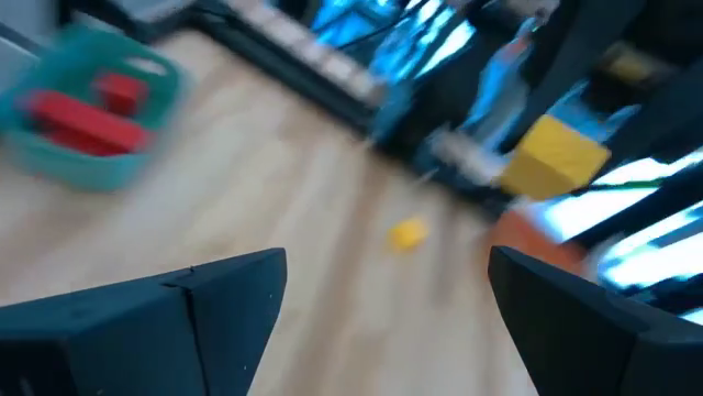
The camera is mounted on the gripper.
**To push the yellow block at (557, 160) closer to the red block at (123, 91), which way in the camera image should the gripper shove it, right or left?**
left

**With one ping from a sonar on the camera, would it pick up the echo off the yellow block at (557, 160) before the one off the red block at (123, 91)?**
yes

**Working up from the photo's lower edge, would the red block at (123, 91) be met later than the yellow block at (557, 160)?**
yes

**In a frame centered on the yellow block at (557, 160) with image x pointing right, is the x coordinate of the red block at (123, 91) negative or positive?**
negative

